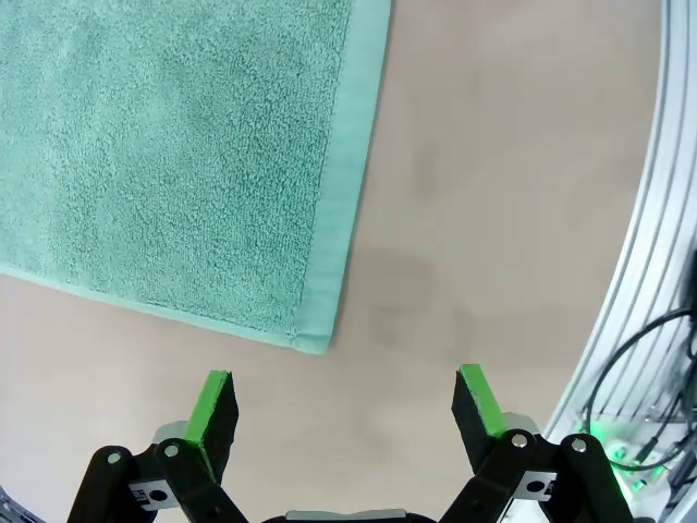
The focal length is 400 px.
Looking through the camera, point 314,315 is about 21.1 centimeters away.
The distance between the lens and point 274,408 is 23.3 centimeters.
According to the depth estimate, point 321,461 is 24.5 centimeters from the camera.
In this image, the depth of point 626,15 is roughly 14.3 centimeters.
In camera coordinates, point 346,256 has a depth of 19.9 centimeters.
